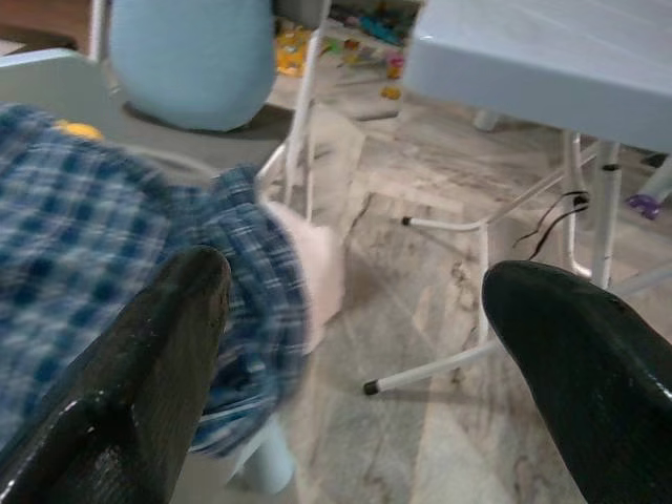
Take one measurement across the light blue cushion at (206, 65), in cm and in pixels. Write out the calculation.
True span ~ 28.1 cm
Edge pixels: (113, 65), (274, 65)
Span in pixels = 274 - 113 = 161 px
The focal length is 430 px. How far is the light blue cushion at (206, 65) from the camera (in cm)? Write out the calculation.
Distance = focal length * true span / span in pixels = 430 * 28.1 / 161 = 75.0 cm
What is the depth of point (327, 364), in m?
0.95
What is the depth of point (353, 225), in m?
1.26
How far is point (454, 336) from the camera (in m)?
1.04
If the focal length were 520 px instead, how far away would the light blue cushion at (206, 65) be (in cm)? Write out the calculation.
Distance = focal length * true span / span in pixels = 520 * 28.1 / 161 = 90.8 cm
